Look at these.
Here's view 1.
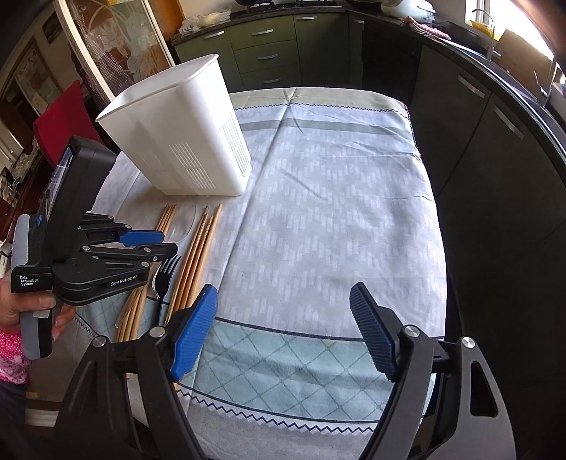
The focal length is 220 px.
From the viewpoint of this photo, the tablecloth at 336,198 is nine inches away.
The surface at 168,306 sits eight inches from the camera.
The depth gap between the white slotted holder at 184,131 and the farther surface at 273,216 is three inches.
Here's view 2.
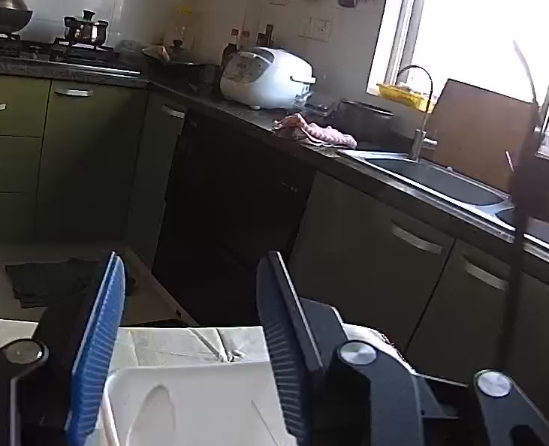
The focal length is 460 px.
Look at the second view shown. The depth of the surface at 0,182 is fifty-seven inches.
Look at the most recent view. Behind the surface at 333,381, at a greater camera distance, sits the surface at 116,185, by sixty-seven inches.
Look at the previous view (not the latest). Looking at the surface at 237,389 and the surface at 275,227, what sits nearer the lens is the surface at 237,389.
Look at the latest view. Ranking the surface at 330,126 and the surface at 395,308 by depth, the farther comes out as the surface at 330,126.
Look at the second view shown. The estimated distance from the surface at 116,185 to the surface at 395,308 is forty-nine inches.
